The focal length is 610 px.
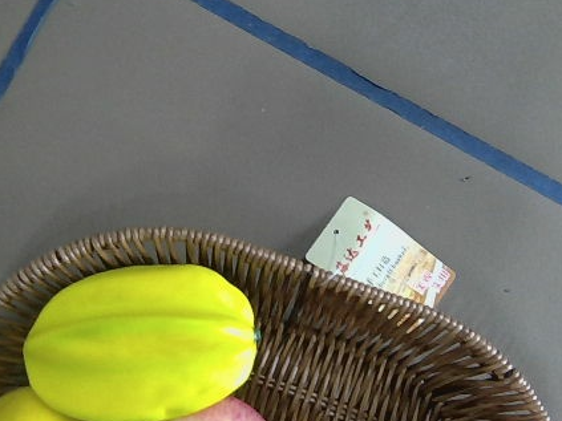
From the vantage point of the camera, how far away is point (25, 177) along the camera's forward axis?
0.333 metres

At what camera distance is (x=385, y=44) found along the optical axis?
331 millimetres

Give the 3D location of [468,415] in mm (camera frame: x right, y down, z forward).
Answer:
(96, 105, 313)

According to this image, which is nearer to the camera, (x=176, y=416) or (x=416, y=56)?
(x=176, y=416)

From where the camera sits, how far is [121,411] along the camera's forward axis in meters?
0.262

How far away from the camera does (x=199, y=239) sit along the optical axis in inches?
11.28

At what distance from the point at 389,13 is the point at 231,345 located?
0.195 meters

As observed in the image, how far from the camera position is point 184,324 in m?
0.259

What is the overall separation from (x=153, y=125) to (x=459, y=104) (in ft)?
0.541

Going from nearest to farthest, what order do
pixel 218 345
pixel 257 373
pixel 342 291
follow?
pixel 218 345 < pixel 342 291 < pixel 257 373

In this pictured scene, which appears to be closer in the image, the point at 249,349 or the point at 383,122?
the point at 249,349

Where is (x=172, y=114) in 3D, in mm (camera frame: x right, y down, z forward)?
(-58, -51, 332)

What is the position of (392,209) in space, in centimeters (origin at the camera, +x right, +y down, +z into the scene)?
(6.0, -0.1, 33.0)

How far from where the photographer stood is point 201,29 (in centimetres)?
33.2

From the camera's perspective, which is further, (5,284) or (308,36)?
(308,36)

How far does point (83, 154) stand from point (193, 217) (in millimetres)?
68

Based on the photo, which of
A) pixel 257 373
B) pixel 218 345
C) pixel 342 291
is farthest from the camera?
pixel 257 373

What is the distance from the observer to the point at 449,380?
0.308 m

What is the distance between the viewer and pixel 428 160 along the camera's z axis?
0.330 metres

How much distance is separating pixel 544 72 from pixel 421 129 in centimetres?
7.3

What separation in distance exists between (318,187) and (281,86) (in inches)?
2.28

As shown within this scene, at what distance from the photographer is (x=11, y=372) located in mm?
310

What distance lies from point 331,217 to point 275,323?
0.064 m
